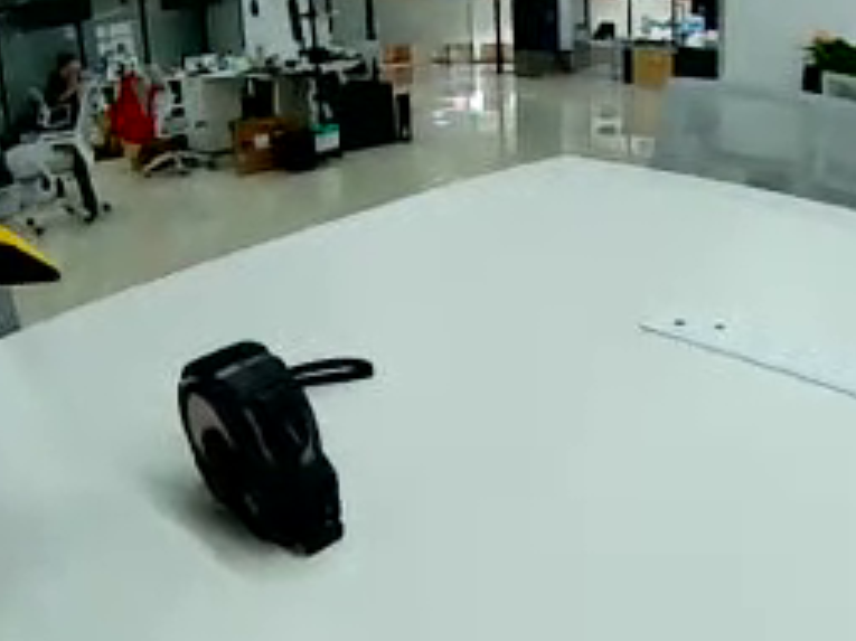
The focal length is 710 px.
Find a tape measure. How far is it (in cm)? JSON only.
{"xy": [266, 441], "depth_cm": 32.6}
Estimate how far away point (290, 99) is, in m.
4.80
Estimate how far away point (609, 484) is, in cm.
36.4
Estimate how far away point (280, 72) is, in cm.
476.4
